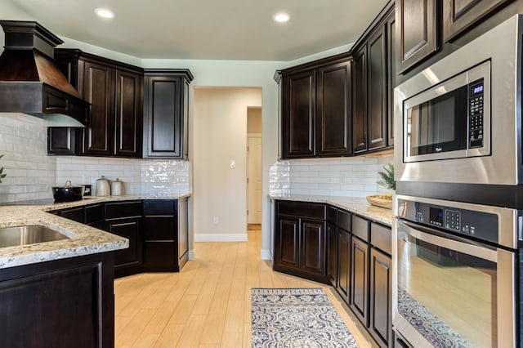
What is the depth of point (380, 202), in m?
2.33
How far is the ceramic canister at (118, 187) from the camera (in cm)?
368.9
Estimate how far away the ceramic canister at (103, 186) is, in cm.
356.6
